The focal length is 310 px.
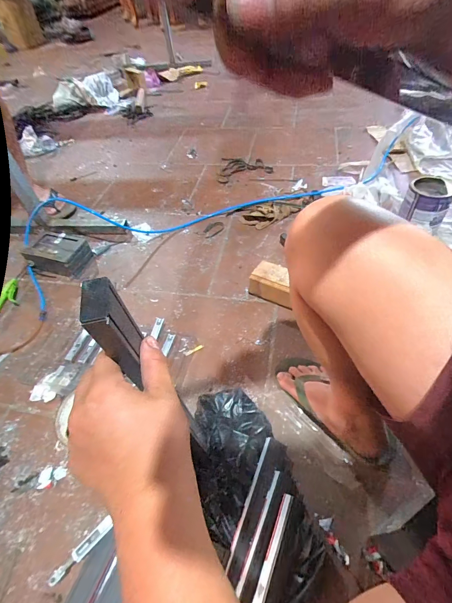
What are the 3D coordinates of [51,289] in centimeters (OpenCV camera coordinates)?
(-53.2, -3.7, 94.7)

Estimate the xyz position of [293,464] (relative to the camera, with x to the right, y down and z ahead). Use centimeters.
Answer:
(13.2, 31.8, 60.5)

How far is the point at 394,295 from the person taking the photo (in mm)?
350

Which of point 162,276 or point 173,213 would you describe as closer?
point 162,276

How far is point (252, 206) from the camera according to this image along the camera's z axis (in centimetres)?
110.3

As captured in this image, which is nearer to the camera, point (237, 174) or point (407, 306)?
point (407, 306)

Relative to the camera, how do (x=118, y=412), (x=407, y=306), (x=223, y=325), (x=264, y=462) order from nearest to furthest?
(x=118, y=412)
(x=407, y=306)
(x=264, y=462)
(x=223, y=325)

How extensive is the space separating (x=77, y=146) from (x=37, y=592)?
165.2 centimetres

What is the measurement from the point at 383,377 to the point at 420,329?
7.5 centimetres

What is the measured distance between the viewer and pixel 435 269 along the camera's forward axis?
13.50 inches

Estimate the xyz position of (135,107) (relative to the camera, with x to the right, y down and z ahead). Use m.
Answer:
(-0.519, -1.110, 1.780)

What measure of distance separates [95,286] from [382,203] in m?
1.102

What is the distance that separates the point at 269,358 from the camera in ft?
2.528

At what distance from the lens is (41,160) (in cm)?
146.5

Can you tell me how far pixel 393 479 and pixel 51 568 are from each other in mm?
623

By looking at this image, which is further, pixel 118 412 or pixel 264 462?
pixel 264 462

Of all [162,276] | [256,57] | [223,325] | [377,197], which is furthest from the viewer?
[377,197]

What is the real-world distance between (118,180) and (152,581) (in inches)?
55.98

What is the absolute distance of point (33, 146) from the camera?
148.6 cm

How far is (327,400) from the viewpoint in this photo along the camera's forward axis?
23.82 inches

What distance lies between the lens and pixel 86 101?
1832 millimetres

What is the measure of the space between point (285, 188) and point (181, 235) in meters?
0.468

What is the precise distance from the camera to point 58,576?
1.655 feet
